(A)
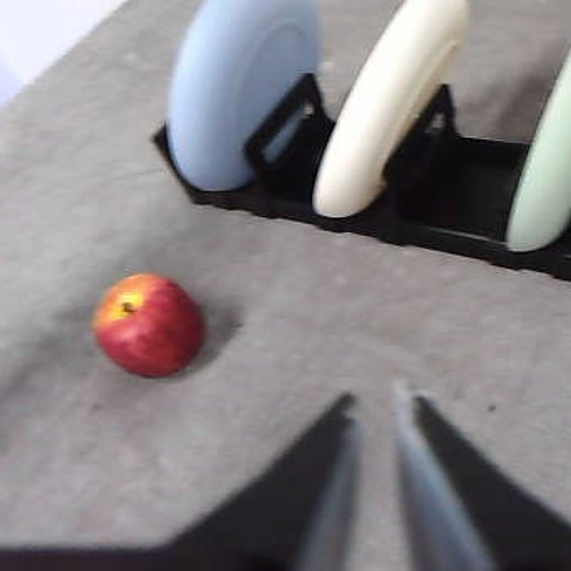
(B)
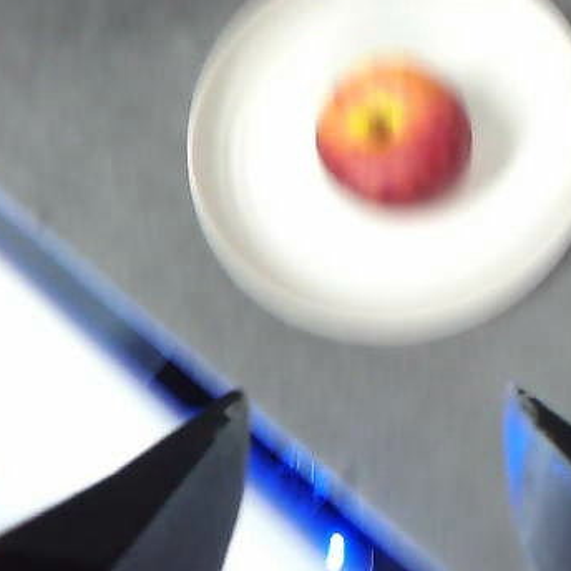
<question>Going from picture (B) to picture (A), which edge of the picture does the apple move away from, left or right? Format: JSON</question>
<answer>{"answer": "right"}</answer>
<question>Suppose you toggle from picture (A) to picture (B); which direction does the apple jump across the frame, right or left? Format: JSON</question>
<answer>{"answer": "right"}</answer>
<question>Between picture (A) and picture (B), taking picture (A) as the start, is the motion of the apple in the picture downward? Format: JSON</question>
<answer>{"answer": "no"}</answer>
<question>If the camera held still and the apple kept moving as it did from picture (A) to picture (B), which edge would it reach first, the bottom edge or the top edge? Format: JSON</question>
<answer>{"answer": "the top edge"}</answer>
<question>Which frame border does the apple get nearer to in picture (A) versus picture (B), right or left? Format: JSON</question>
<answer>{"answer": "left"}</answer>
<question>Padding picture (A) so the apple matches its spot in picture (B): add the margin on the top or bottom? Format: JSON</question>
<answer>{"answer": "bottom"}</answer>
